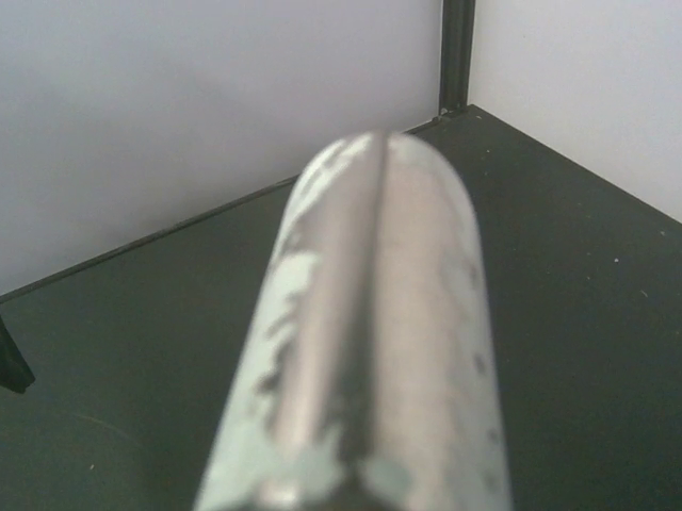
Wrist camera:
Of the spot at [136, 310] and the spot at [575, 101], the camera is closer to the spot at [136, 310].
The 3D distance between the spot at [629, 197] and the spot at [610, 371] comes to 8.5 inches.
The extra depth of the spot at [172, 20] over the spot at [595, 455] is 6.3 inches.
From the lens, the spot at [610, 371] is about 12.7 inches away.
The vector from the spot at [5, 233] to the spot at [575, 101] has a length of 24.2 inches.
The spot at [172, 20] and the spot at [595, 455] are 19.8 inches apart.
The estimated depth of the spot at [5, 233] from the camera is 19.1 inches.
